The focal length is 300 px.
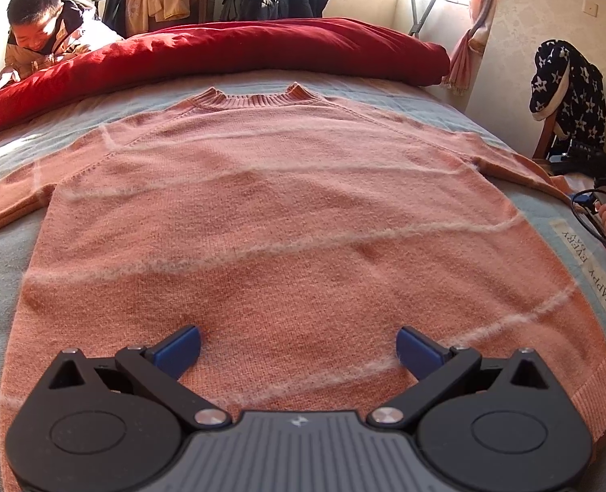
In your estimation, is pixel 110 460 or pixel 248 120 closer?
pixel 110 460

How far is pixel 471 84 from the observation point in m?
1.565

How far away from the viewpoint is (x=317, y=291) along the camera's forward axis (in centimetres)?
17.3

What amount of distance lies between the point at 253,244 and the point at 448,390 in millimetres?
151

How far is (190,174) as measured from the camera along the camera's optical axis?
9.61 inches

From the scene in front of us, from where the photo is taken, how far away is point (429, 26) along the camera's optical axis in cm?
175.3

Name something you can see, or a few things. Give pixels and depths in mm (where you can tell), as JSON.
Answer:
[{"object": "printed label", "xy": [585, 263]}, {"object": "person", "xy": [44, 29]}, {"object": "star-patterned dark garment", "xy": [573, 88]}, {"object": "salmon-pink sweater", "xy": [285, 210], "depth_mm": 218}, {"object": "bed", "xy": [3, 260]}, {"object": "long red bolster", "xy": [237, 50], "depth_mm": 546}]

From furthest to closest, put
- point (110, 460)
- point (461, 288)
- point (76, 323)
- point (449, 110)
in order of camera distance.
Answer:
point (449, 110), point (461, 288), point (76, 323), point (110, 460)

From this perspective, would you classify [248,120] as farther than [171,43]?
No

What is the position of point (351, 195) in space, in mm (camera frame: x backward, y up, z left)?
(-236, 40, -38)

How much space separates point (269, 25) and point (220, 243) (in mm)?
740

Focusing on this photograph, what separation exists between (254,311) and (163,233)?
8.8cm

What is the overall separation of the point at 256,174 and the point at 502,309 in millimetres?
219

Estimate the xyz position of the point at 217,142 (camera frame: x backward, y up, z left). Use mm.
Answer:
(-288, 106, 86)

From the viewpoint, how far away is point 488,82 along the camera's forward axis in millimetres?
1379

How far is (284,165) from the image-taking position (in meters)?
0.260

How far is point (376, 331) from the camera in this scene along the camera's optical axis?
156 millimetres

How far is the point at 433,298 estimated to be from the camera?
179mm
